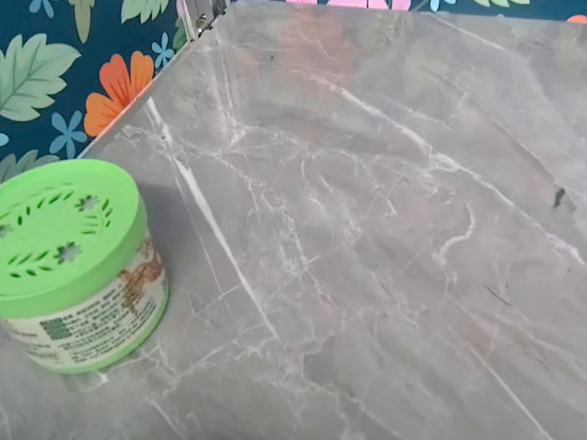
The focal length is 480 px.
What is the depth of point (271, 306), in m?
0.215
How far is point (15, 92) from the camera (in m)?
0.313
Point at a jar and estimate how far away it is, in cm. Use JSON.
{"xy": [50, 251], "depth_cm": 17.7}
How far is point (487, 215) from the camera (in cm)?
24.5
